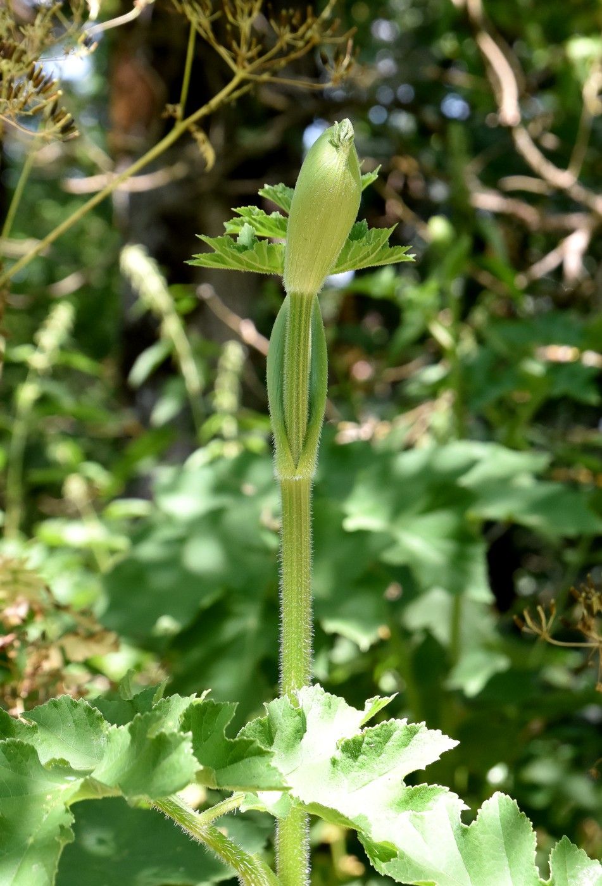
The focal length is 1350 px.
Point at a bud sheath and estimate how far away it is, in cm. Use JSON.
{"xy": [323, 210], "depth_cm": 73.4}
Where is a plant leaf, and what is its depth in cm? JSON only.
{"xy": [345, 757], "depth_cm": 75.9}
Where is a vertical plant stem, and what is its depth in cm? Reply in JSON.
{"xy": [296, 586], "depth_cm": 80.2}
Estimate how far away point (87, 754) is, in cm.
75.9
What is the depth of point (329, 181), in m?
0.73
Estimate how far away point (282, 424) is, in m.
0.79
